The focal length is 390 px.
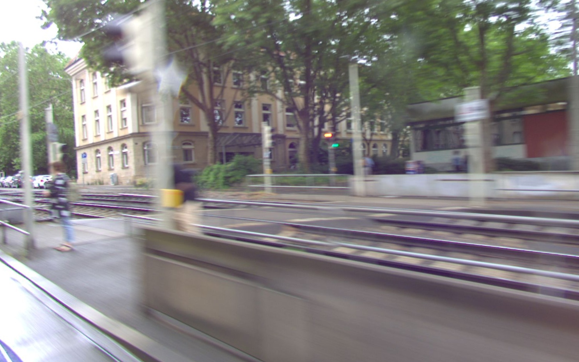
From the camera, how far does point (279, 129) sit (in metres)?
46.7

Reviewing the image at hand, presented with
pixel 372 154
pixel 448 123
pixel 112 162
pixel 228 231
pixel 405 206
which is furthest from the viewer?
pixel 372 154

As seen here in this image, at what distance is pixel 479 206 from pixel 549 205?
252cm

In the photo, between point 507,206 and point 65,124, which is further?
point 65,124

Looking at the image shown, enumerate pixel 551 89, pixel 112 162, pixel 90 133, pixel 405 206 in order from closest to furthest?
pixel 405 206 → pixel 551 89 → pixel 112 162 → pixel 90 133

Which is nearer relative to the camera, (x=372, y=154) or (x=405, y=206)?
(x=405, y=206)

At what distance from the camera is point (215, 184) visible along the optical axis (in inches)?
1055

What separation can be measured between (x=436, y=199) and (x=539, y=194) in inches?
119

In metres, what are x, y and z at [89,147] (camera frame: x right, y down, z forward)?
(-22.82, -3.74, 46.12)

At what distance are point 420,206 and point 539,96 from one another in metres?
12.2

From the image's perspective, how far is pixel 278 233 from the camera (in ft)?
31.7

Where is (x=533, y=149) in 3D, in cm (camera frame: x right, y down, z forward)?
(1465, -179, 2233)

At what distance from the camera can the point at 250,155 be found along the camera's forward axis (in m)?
43.8

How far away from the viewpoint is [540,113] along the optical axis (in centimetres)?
2513

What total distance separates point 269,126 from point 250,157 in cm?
1359

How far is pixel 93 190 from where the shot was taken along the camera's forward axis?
44.9 m

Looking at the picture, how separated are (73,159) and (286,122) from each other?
94.2ft

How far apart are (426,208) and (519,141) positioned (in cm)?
1494

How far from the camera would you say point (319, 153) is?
46.0m

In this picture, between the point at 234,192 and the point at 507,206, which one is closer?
the point at 507,206

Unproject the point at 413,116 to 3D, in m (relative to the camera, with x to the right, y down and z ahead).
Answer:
(8.94, -4.52, 27.35)

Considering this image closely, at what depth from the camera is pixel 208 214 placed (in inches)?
648

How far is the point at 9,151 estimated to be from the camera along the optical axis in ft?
201
